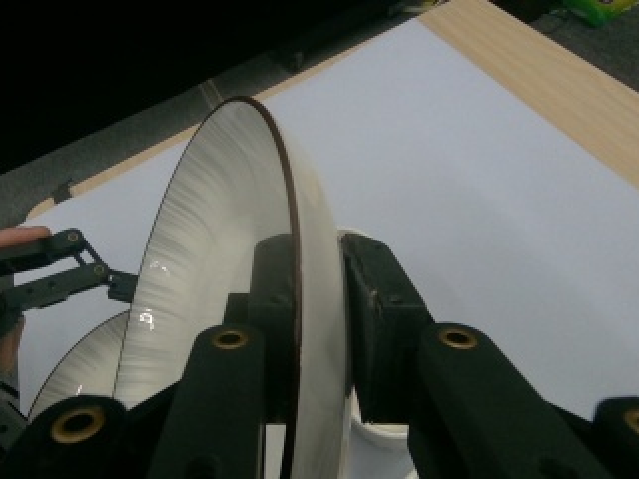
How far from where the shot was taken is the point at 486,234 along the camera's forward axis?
34.4cm

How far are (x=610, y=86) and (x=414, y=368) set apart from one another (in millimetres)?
469

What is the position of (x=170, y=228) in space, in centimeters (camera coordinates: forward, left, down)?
(17.8, 6.3, -0.5)

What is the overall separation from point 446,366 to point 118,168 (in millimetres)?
473

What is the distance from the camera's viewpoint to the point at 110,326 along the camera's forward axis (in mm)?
305

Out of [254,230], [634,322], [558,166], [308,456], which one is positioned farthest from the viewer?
[558,166]

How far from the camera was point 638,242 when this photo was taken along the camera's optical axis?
0.32 meters

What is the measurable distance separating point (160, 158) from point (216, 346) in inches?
16.75

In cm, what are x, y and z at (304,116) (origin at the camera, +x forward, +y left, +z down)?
(44.6, 1.6, -12.6)

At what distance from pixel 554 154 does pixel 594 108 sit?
0.09 m

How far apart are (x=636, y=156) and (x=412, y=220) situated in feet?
0.65

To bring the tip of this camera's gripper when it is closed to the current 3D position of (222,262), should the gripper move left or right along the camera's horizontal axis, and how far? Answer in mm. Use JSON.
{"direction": "left", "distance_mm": 36}

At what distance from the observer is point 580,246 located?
12.91 inches

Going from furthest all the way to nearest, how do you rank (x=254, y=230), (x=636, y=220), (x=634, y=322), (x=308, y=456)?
(x=636, y=220)
(x=634, y=322)
(x=254, y=230)
(x=308, y=456)

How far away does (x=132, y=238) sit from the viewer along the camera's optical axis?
0.40 m

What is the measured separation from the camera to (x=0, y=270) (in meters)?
0.19

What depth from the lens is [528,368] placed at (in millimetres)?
290

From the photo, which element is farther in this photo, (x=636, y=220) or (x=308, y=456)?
(x=636, y=220)

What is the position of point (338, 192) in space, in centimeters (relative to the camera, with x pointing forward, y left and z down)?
(38.7, -1.6, -4.1)

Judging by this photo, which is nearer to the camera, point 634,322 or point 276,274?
point 276,274

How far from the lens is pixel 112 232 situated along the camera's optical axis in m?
0.41

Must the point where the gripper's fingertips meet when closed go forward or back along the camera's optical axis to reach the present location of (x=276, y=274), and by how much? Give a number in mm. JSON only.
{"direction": "back", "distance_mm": 26}

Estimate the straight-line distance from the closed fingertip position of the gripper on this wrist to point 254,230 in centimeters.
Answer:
5.6

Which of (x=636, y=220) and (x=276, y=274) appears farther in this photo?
(x=636, y=220)

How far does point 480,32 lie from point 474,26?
0.01m

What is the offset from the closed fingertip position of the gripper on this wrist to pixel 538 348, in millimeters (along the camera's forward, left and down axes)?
(183, -143, 64)

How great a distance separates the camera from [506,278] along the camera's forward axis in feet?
1.06
